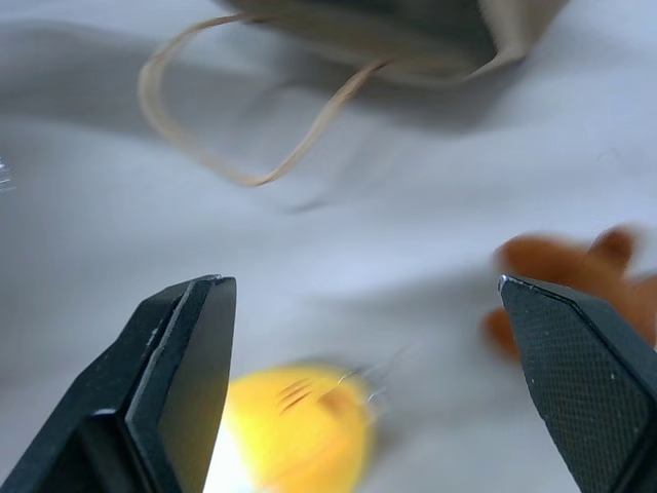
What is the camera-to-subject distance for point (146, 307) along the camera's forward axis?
0.072 metres

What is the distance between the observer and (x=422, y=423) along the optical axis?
16.8 cm

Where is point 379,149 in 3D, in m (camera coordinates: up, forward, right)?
(0.059, 0.246, 0.034)

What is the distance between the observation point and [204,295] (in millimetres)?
78

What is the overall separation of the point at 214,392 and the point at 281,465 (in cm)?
6.9

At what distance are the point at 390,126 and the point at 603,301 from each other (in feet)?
0.643

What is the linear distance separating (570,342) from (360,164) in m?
0.182

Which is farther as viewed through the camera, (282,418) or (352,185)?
(352,185)

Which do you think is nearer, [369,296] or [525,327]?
[525,327]

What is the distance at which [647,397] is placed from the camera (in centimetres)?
5.7

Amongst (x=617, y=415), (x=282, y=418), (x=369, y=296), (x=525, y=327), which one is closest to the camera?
(x=617, y=415)

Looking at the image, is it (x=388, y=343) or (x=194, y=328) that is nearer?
(x=194, y=328)

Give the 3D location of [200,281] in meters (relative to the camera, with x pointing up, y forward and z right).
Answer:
(-0.007, 0.082, -0.025)

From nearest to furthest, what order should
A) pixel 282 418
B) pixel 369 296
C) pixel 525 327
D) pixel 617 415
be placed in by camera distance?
pixel 617 415, pixel 525 327, pixel 282 418, pixel 369 296

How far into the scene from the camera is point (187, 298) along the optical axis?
7.5 centimetres

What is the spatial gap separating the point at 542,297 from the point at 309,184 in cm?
16.7

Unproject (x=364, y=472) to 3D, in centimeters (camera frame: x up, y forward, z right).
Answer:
(-9.3, 16.4, 1.7)

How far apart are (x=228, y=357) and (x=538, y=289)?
2.78 inches

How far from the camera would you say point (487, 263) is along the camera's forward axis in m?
0.208

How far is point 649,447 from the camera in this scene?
0.189 ft

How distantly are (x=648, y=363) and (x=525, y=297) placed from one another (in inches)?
1.21

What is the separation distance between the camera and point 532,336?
89mm

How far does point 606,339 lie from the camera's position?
0.067 meters
